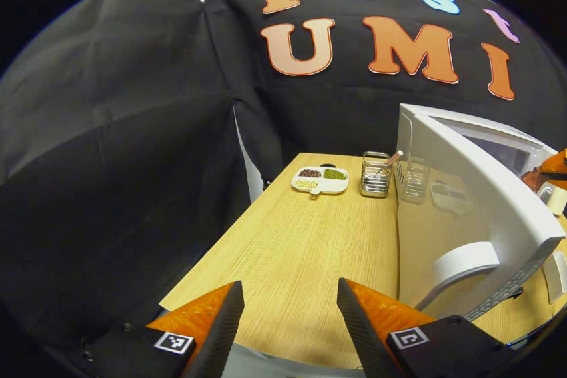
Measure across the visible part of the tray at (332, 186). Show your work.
True size ≈ 17.2 cm
Opposite edges: (292, 180), (348, 180)
Apparent size = 348 - 292 = 56 px
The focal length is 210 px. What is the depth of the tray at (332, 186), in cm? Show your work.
Distance from the camera = focal length × true size / apparent size = 210 × 17.2 / 56 = 64.5 cm
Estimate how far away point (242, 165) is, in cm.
115.1
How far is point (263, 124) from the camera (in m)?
1.035
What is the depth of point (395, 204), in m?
0.490
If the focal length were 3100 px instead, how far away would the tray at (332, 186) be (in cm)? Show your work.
Distance from the camera = focal length × true size / apparent size = 3100 × 17.2 / 56 = 952.1 cm
